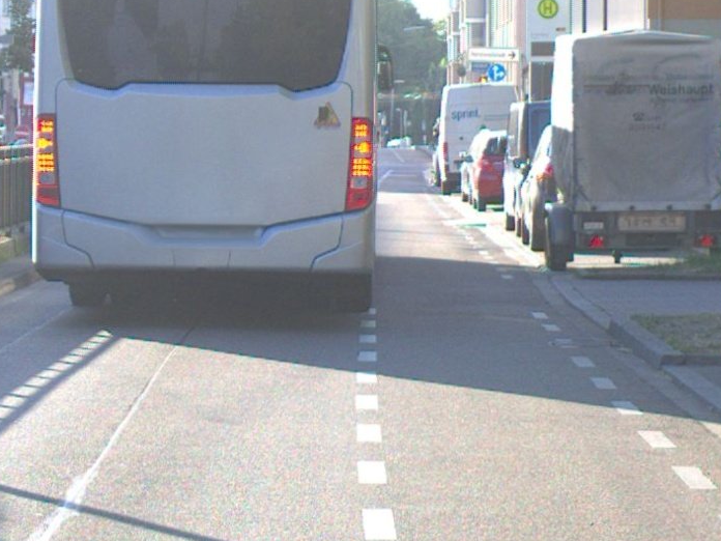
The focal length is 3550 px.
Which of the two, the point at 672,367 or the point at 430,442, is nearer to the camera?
the point at 430,442

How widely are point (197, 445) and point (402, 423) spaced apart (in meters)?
1.90

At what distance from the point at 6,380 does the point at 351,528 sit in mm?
7496

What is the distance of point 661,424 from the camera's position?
18.6 meters

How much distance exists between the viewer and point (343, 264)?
25.5 meters

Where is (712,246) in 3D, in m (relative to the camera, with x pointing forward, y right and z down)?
(37.40, 3.70, -0.26)

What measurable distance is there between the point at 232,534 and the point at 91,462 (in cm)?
260

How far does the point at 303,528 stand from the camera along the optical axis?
1347 cm

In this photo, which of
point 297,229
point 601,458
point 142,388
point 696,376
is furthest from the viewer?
point 297,229

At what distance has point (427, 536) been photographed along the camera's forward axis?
13.3 metres

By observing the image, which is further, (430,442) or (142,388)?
(142,388)

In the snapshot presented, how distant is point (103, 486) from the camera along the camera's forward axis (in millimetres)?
14845

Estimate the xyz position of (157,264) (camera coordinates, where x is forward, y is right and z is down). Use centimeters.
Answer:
(2549, -145, -4)

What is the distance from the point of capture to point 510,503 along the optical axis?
14.6 metres

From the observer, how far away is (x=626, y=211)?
37383 mm

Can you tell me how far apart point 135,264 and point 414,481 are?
1035 centimetres

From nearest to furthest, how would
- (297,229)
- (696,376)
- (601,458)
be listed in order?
(601,458), (696,376), (297,229)

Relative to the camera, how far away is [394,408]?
19.4 meters

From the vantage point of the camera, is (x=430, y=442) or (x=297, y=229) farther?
(x=297, y=229)

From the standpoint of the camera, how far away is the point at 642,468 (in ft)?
52.4

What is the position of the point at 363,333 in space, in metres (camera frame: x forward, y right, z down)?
(26.05, 0.02, 0.46)

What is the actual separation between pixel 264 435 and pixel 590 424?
1998mm

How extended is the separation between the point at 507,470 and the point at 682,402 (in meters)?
4.39
